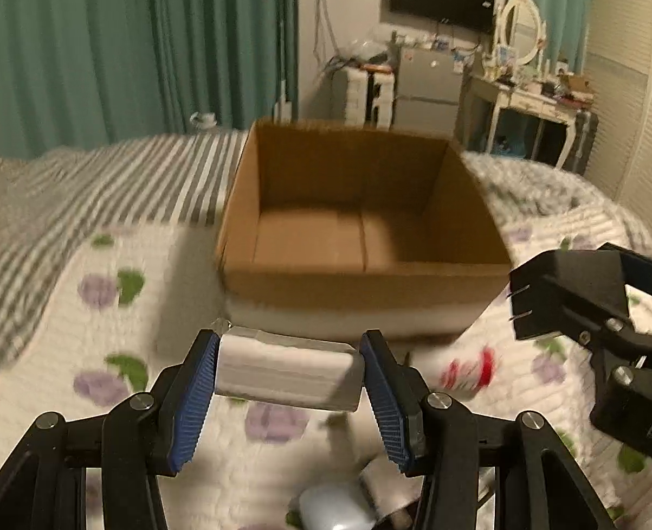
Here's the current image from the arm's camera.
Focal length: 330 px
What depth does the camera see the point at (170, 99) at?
182.1 centimetres
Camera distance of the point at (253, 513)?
17.6 centimetres
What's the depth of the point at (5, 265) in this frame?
22.3 centimetres
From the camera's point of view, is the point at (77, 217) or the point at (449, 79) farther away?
the point at (449, 79)
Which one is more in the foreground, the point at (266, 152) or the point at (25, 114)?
the point at (266, 152)
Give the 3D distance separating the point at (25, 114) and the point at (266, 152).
107.3 centimetres
